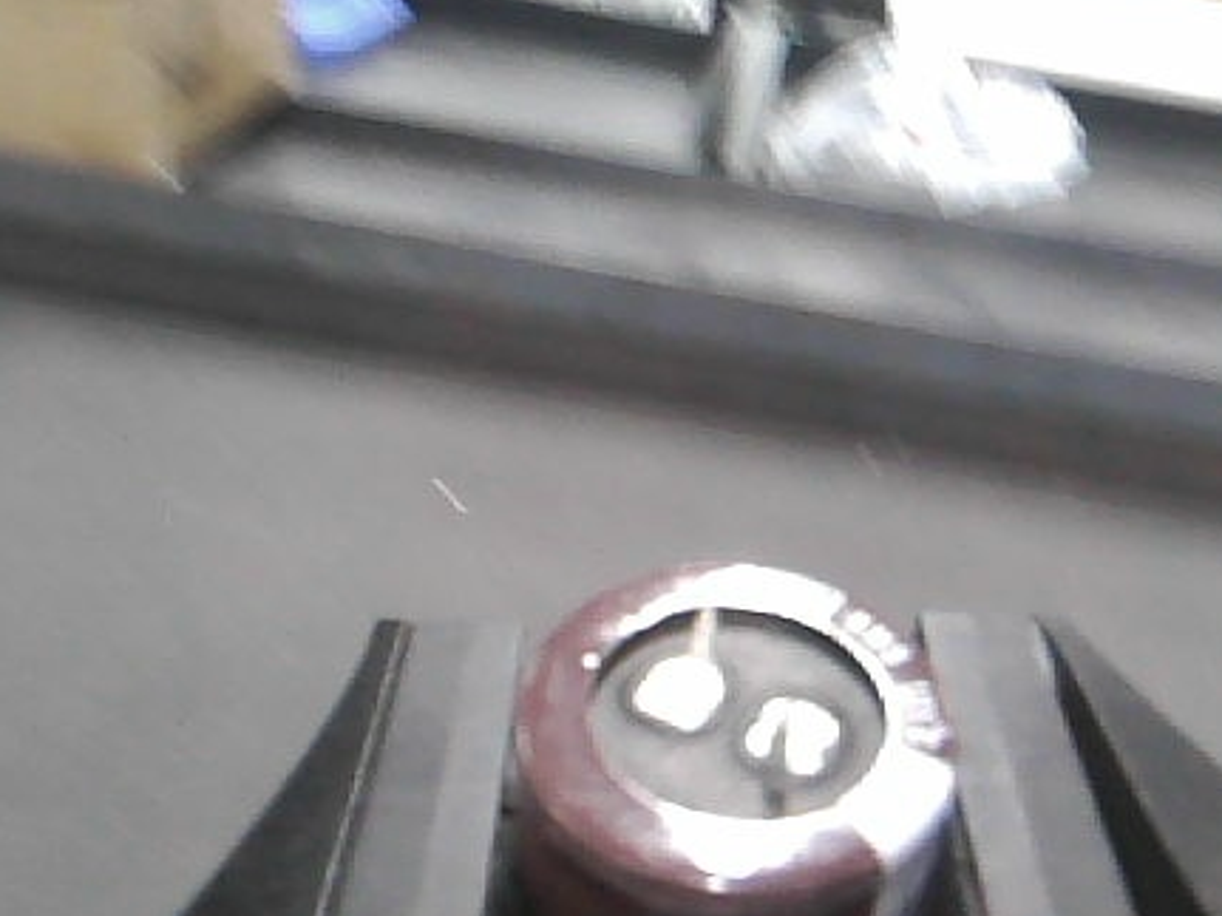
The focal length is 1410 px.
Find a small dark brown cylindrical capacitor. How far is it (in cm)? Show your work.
Location: (732, 741)
Opposite edges: (523, 815), (945, 815)
Size in the image = 945 - 523 = 422 px
Actual size: about 2.7 cm
Depth = focal length * actual size / size in the image = 1410 * 2.7 / 422 = 9.0 cm
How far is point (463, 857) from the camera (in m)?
0.088
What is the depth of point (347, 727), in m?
0.101
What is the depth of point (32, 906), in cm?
41.8
